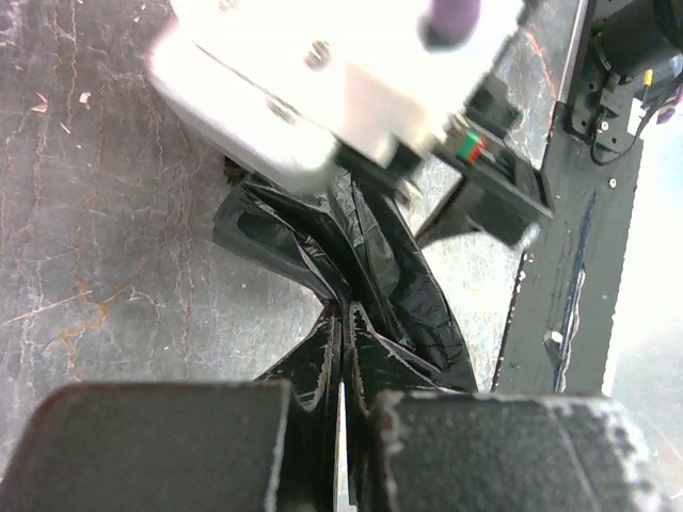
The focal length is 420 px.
**Question:** Relative to the camera, is pixel <652, 422> nearer than pixel <358, 280>? (Y/N)
**Answer:** N

**Question:** Is pixel <588, 132> farther from the camera than pixel <134, 320>, or is it the other way around?
**Answer:** It would be pixel <588, 132>.

**Question:** Quick one: depth of pixel <161, 480>?
**Answer:** 0.030m.

**Question:** Tell me the distance between the camera and pixel <143, 356>.
**Answer:** Estimated at 0.264m.

**Question:** what is distance of pixel <536, 73> to the camera
**Answer:** Estimated at 0.388m.

